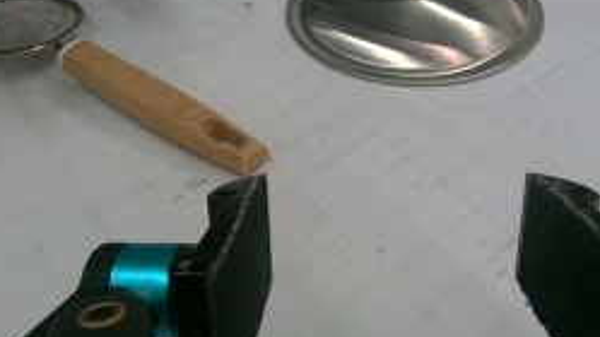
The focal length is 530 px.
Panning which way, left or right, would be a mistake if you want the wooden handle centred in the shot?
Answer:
right
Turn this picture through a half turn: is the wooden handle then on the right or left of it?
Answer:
right
